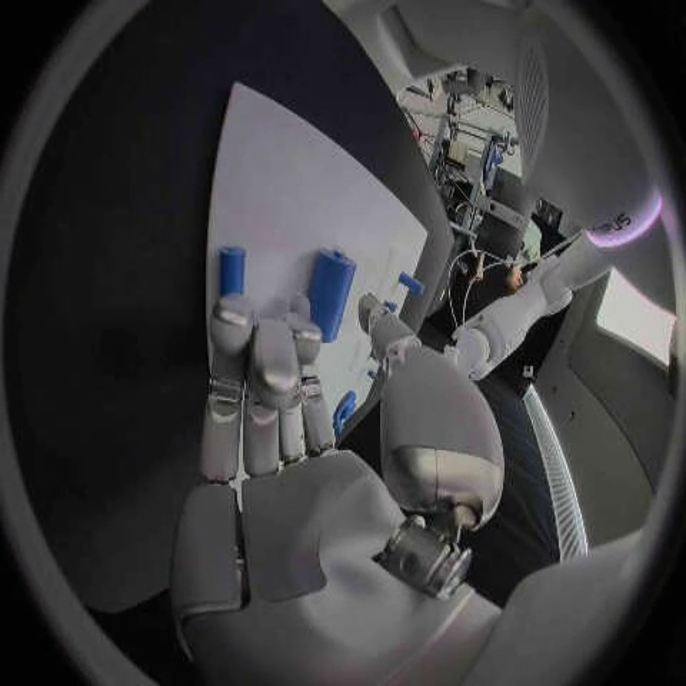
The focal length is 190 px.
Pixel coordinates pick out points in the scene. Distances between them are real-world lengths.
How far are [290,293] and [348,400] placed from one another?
0.818 feet

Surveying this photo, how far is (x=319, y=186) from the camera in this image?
0.126 m

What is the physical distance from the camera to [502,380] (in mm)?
2253

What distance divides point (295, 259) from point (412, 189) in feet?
0.677

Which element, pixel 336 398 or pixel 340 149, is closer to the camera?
pixel 340 149

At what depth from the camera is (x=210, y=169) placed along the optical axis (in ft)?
0.237

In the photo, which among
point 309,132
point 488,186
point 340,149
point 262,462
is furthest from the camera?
point 488,186

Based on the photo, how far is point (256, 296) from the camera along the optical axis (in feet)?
0.420

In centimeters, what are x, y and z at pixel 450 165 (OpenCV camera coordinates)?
(81.1, -101.3, 101.6)

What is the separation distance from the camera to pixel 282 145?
3.60 inches

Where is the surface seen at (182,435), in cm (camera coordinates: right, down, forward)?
(-12.7, 6.1, 12.0)

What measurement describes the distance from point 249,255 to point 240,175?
4.0cm

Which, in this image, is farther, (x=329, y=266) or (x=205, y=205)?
(x=329, y=266)

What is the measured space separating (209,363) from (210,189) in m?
0.091

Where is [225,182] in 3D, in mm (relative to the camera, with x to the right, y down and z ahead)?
(-60, -68, 79)

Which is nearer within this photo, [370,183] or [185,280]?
[185,280]

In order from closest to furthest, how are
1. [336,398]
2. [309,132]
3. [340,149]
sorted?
1. [309,132]
2. [340,149]
3. [336,398]

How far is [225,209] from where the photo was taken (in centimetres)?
8.6

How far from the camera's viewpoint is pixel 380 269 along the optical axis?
9.85 inches

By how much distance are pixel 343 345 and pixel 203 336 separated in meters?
0.183

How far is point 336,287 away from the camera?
0.482ft

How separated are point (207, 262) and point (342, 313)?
10.7 cm

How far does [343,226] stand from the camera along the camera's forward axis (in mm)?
164
